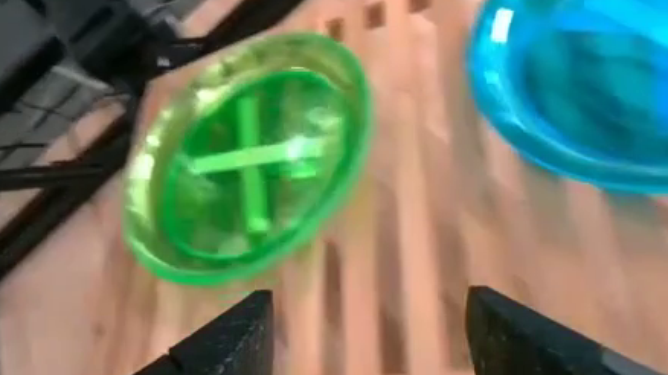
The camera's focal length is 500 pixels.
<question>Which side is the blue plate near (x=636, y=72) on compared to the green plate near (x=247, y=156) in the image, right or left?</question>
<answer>Right.</answer>
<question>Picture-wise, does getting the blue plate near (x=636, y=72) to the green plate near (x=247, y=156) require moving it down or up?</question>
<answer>Down.</answer>
